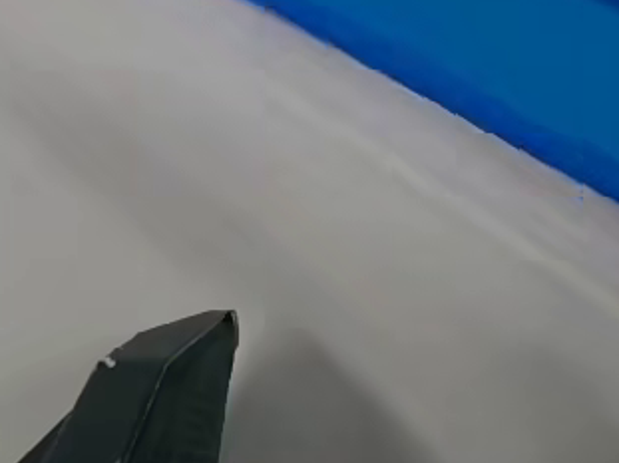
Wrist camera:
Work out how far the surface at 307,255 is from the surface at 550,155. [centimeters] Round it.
About 5 centimeters.
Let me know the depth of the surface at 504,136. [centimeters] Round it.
Depth: 15 centimeters.
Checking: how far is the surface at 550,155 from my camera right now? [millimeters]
149 millimeters from the camera.
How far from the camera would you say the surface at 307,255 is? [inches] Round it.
It's about 5 inches away.
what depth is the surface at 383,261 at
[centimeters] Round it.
Roughly 13 centimeters from the viewpoint.
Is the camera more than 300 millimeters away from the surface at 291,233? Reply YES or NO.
NO
